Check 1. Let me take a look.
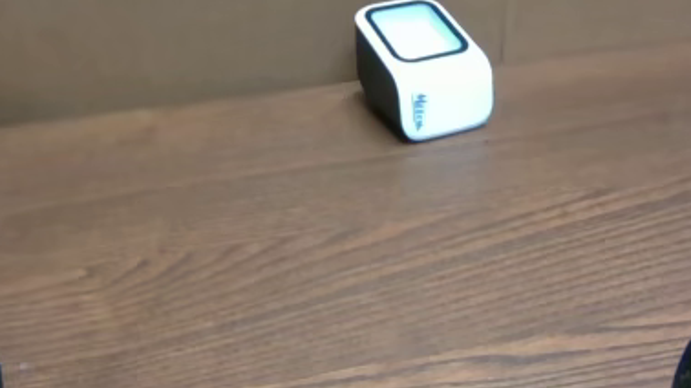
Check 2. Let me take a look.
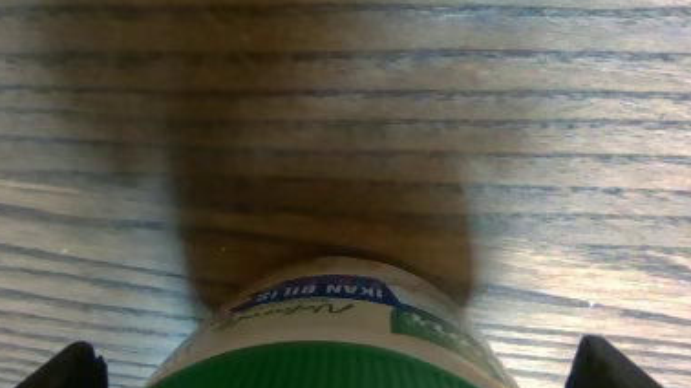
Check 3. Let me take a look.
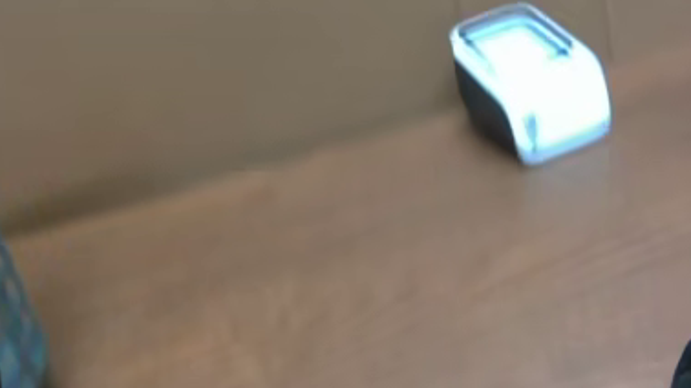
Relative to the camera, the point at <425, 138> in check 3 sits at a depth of 589 mm.
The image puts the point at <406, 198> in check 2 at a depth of 118 mm.
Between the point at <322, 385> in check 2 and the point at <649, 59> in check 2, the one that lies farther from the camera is the point at <649, 59> in check 2.
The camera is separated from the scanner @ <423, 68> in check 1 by 487 mm.
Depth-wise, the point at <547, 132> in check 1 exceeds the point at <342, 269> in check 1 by 139 mm.
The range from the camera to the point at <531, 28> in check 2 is 102 mm.
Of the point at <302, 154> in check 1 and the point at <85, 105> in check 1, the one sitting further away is the point at <85, 105> in check 1.
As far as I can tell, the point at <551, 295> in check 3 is 366 mm from the camera.
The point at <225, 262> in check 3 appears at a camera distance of 494 mm.
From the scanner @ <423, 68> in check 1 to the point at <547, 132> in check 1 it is 123 mm.
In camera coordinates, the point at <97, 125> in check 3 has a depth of 628 mm.
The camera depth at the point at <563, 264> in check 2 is 128 mm.
